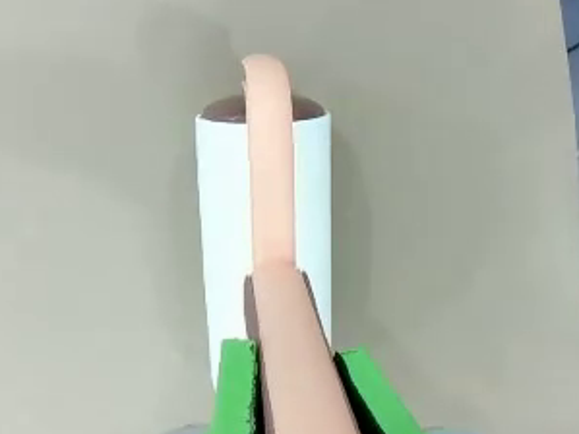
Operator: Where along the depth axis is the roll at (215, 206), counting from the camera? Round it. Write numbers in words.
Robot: twenty-one centimetres
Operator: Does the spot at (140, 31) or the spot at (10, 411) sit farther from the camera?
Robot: the spot at (10, 411)
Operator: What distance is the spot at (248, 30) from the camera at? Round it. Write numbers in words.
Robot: twenty-six centimetres
